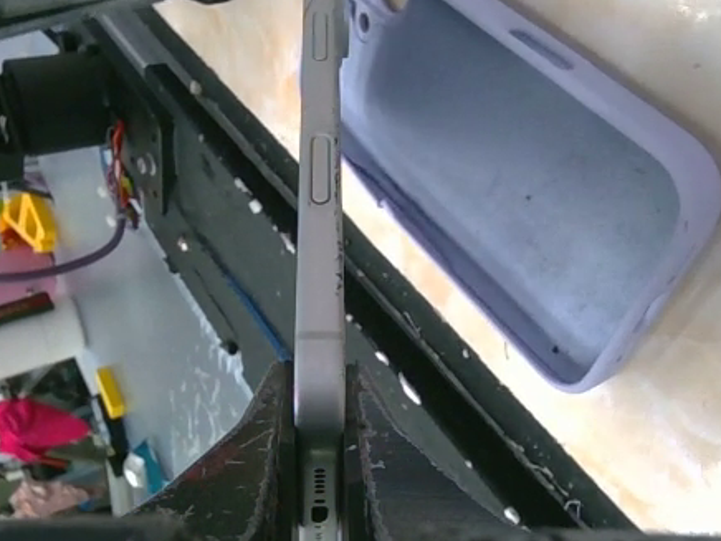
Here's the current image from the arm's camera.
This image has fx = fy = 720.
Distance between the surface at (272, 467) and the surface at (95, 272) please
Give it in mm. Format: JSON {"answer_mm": 653}
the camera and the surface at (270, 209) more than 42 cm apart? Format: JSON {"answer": false}
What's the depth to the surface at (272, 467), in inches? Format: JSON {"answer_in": 3.6}
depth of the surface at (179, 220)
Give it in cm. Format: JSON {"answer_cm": 43.1}
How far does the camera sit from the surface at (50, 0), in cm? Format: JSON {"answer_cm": 21.9}
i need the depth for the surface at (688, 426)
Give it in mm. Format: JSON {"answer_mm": 169}
